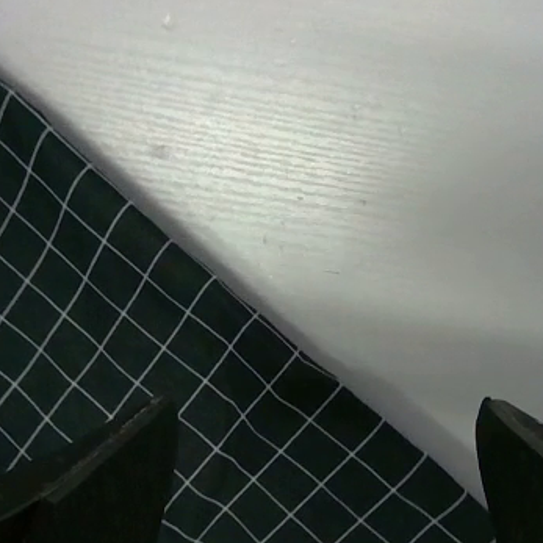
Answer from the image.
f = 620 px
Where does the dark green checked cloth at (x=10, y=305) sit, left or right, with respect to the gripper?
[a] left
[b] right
a
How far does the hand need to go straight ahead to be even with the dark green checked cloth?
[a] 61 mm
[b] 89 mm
a
